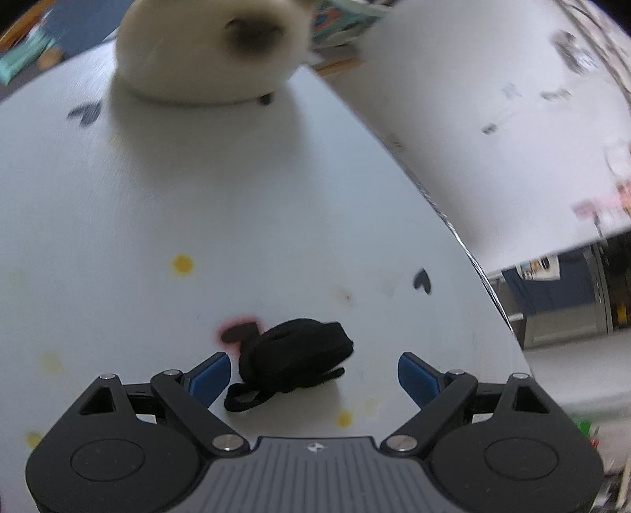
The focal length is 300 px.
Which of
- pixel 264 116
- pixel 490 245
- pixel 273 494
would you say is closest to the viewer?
pixel 273 494

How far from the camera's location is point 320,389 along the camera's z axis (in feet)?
0.670

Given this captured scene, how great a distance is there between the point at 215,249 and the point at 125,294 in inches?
2.62

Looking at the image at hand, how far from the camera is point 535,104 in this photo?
61.4cm

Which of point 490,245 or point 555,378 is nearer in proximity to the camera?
point 490,245

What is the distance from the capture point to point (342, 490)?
0.152 feet

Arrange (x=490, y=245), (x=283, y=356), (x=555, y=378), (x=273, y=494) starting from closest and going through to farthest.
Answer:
(x=273, y=494)
(x=283, y=356)
(x=490, y=245)
(x=555, y=378)

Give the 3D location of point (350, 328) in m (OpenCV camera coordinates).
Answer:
(0.028, 0.032, 0.230)

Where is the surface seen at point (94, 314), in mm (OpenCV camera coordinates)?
(-128, 15, 136)

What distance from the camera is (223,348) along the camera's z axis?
6.89 inches

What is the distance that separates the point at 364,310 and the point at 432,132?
3.257 feet

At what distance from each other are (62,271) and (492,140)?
1.158m

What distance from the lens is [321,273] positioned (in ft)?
0.745

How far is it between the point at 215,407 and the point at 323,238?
0.150 metres

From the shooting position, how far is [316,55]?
25.13 inches

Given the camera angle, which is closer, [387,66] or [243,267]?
[243,267]

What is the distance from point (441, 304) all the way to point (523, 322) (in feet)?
7.748

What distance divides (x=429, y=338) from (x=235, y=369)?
0.645 feet

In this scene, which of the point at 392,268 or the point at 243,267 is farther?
the point at 392,268

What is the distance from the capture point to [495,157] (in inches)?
33.42

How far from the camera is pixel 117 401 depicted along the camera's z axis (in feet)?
0.230

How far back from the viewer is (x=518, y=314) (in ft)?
4.499

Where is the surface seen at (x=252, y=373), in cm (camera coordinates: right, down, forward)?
(-3.4, 4.6, 15.4)
